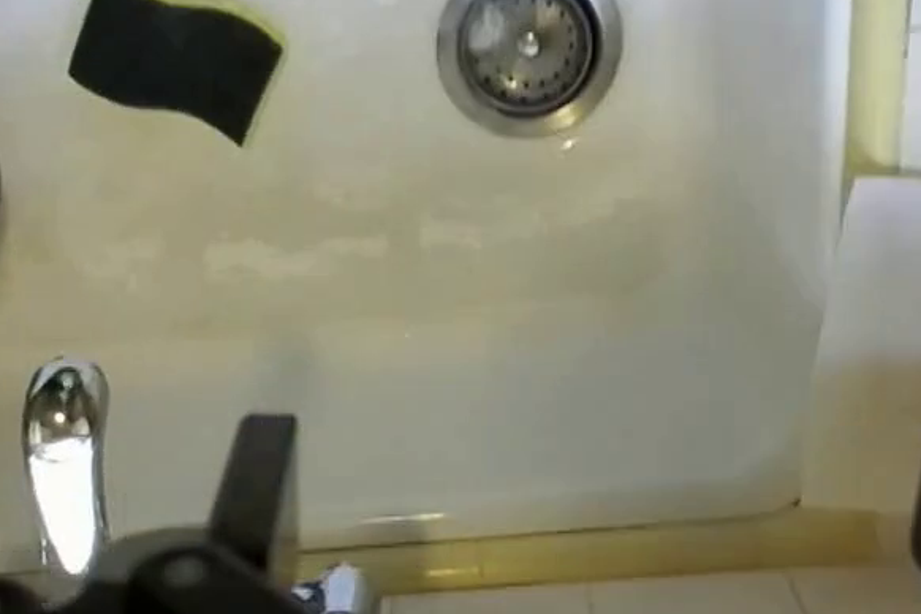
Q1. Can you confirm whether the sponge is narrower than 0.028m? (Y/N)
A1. N

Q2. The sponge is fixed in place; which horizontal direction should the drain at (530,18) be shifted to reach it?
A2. left

